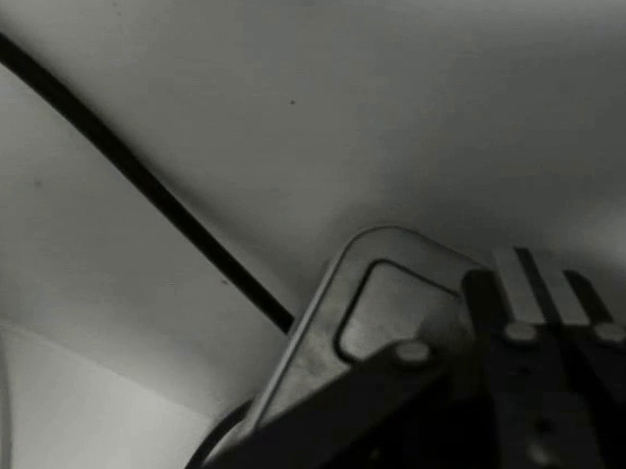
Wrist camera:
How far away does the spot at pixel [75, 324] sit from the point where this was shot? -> I'd say 41.9 cm.
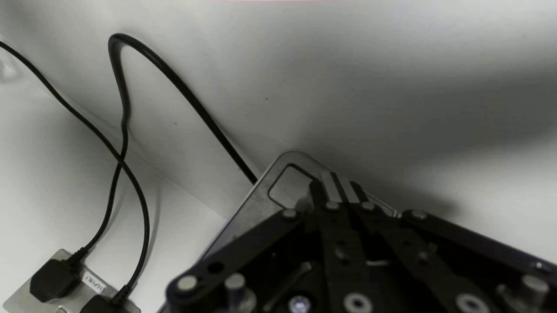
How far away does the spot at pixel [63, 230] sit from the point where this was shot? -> I'd say 42.4 cm.
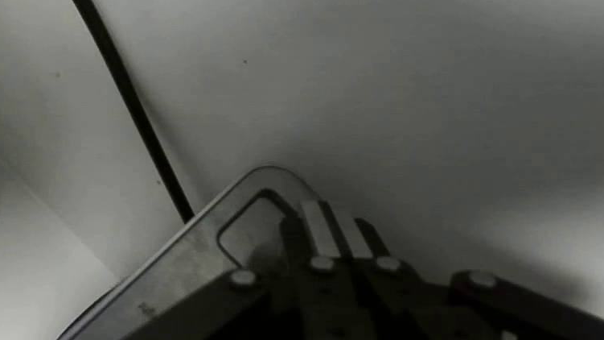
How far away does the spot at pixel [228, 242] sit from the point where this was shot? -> I'd say 16.4 cm.
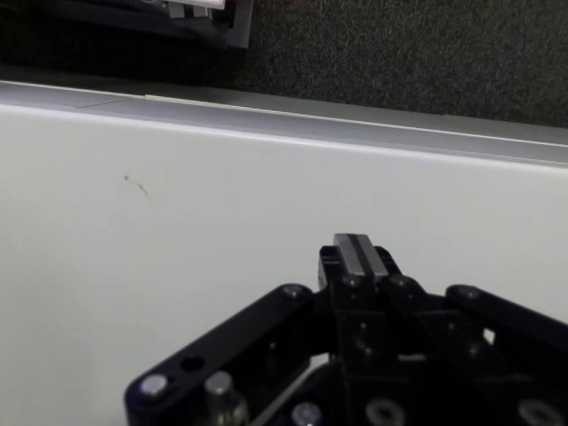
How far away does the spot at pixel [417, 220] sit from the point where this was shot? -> I'd say 30.2 cm.
